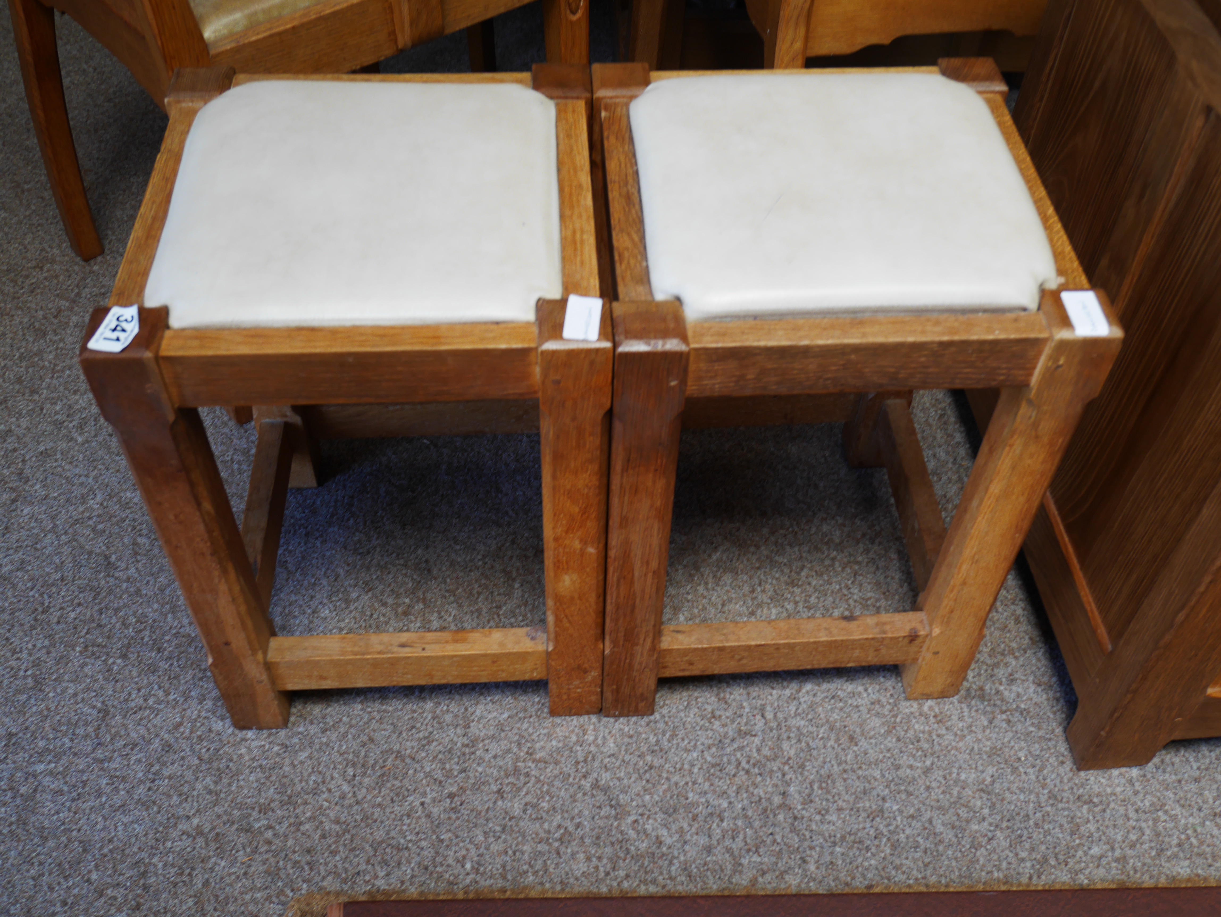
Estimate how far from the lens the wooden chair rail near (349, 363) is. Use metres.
1.332 metres
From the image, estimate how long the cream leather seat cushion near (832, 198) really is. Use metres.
0.340 metres
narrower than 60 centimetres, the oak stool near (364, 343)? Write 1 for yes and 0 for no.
1
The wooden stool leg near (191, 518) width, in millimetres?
65 millimetres
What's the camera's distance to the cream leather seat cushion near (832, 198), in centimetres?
141.0 centimetres
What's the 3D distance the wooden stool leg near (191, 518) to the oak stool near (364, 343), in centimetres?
24.4 centimetres
